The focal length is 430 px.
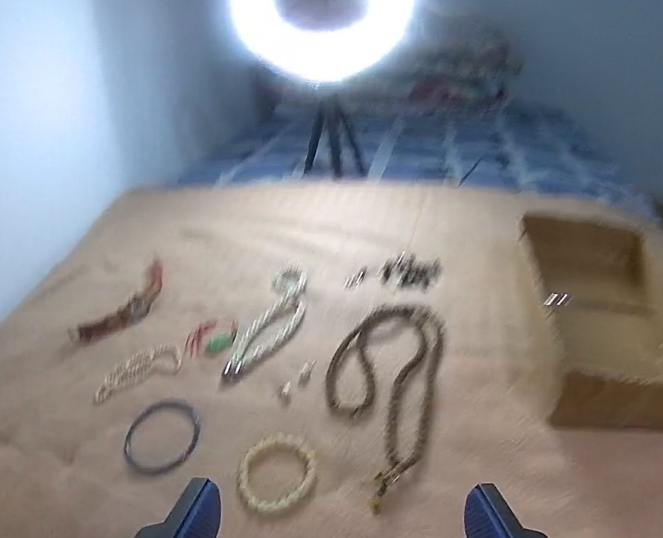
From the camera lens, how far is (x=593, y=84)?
1.380 metres

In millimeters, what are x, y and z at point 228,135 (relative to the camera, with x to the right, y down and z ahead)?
(-285, -387, 1157)

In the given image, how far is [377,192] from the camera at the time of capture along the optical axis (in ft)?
2.219

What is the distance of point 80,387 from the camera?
0.376 metres

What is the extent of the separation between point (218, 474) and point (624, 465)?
0.314 metres

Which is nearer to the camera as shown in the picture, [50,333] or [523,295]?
[523,295]

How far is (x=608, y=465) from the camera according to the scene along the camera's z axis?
0.823ft

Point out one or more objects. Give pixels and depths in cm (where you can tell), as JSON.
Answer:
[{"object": "brown bead necklace", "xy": [418, 362]}, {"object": "cream rope necklace", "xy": [268, 325]}, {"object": "open cardboard box", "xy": [616, 333], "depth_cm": 36.4}, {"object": "white pearl strand", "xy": [135, 370]}, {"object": "cream bead bracelet", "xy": [277, 475]}, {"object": "brown watch strap", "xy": [121, 314], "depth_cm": 45.5}]

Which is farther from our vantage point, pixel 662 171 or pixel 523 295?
pixel 662 171

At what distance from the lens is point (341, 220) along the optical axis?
60.5 centimetres

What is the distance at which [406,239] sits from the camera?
547 mm

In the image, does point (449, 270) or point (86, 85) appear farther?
point (86, 85)

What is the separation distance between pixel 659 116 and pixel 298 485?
1927 millimetres

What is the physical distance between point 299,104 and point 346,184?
67.2cm

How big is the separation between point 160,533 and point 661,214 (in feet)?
6.372

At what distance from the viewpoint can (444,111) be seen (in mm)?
1189

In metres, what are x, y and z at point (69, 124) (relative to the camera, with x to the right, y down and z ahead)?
(-0.448, -0.281, 0.629)

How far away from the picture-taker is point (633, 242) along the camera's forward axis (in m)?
0.436
